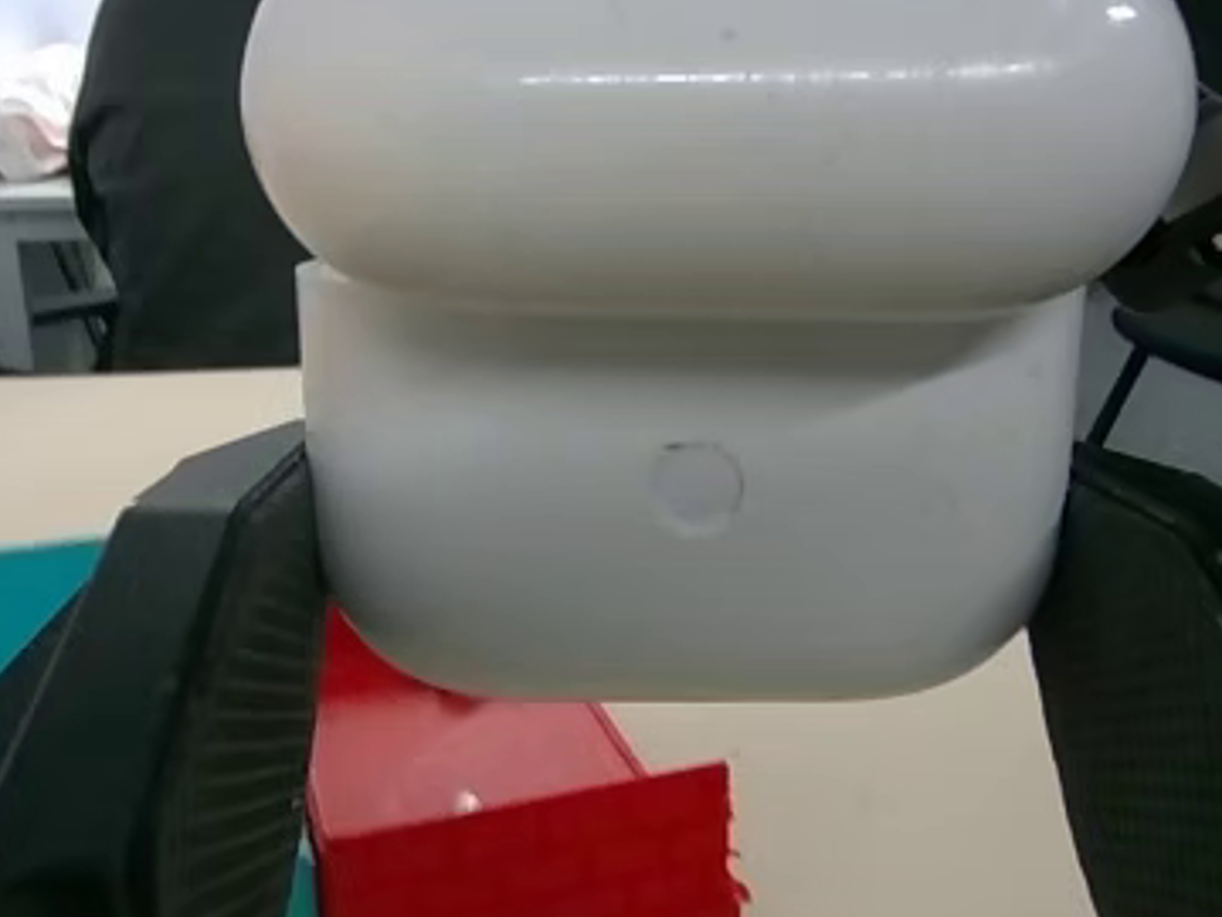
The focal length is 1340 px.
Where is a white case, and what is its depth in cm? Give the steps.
Location: (714, 310)
Endpoints: (302, 314), (1080, 304)
Size in pixels = √((1080 - 302)² + (314 - 304)²) = 778 px
True size ≈ 5.0 cm
Depth = focal length × true size / size in pixels = 1340 × 5.0 / 778 = 8.6 cm
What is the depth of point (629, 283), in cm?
7.7
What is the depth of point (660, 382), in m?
0.083
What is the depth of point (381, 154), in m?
0.074
